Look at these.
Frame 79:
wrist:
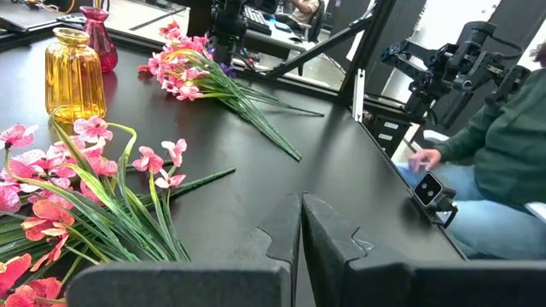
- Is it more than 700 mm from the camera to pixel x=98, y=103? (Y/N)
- N
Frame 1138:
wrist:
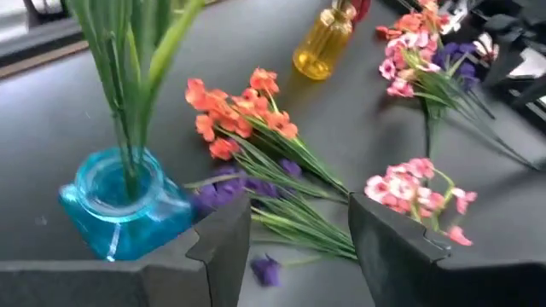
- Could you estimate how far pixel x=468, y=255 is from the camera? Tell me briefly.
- Approximately 60 mm.
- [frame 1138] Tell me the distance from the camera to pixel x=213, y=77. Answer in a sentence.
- The camera is 384 mm from pixel x=213, y=77.
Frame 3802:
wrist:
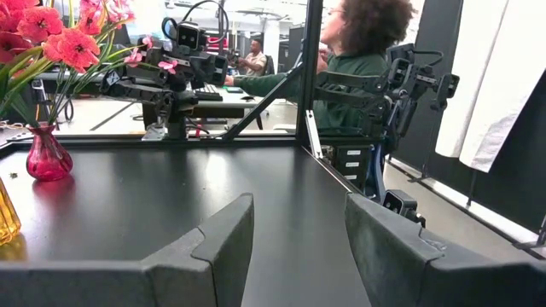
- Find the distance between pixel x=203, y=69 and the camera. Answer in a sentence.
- I'd say 576 mm.
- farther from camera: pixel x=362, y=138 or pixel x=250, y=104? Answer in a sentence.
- My answer is pixel x=250, y=104.
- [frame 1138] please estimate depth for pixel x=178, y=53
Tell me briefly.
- Close to 385 mm.
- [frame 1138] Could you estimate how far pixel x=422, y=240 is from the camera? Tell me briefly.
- Maybe 67 mm.
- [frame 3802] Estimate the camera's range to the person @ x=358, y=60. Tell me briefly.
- Around 983 mm.
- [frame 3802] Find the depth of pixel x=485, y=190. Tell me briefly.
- 2312 mm or so.
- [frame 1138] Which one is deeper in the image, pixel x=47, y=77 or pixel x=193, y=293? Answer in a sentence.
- That's pixel x=47, y=77.
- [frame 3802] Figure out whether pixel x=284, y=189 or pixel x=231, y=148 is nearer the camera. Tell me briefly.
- Pixel x=284, y=189, I think.
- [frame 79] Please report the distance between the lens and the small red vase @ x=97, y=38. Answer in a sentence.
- The small red vase @ x=97, y=38 sits about 486 mm away.
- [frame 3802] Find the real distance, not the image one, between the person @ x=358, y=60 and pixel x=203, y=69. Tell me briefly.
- Roughly 627 mm in a straight line.
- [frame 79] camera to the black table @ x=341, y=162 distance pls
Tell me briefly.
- Depth: 481 mm.
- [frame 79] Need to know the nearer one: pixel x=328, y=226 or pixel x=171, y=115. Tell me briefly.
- Pixel x=328, y=226.
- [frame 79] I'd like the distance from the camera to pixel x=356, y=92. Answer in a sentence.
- Pixel x=356, y=92 sits about 739 mm away.
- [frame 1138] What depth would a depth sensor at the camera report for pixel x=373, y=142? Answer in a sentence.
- It's roughly 421 mm from the lens.
